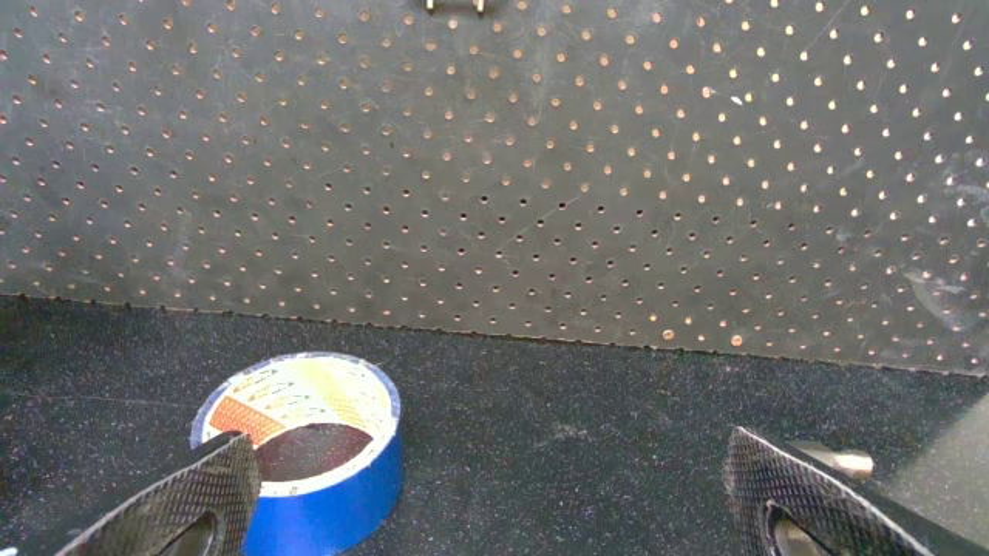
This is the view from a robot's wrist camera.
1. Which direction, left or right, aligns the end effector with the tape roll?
Left.
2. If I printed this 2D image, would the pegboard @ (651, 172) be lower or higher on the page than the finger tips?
Higher.
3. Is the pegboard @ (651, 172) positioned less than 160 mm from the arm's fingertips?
No.
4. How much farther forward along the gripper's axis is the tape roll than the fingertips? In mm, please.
128 mm.
